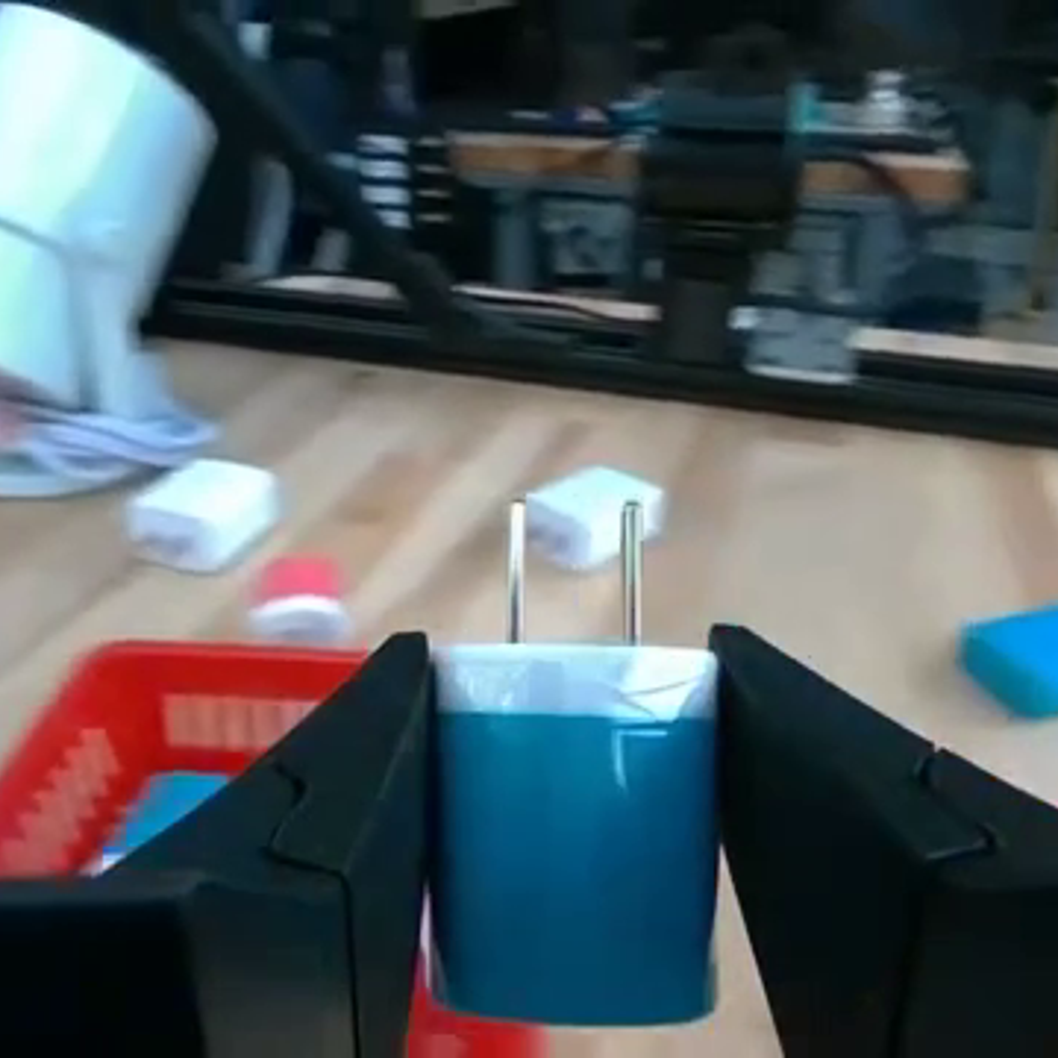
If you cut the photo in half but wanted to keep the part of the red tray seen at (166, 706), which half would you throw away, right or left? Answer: right
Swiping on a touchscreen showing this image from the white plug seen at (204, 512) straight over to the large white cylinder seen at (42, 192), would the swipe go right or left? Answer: left
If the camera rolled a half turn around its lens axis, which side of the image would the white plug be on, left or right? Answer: right
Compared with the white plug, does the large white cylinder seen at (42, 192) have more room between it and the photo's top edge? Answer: no
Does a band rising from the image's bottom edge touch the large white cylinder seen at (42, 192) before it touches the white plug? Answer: no
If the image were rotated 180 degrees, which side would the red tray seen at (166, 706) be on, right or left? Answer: right
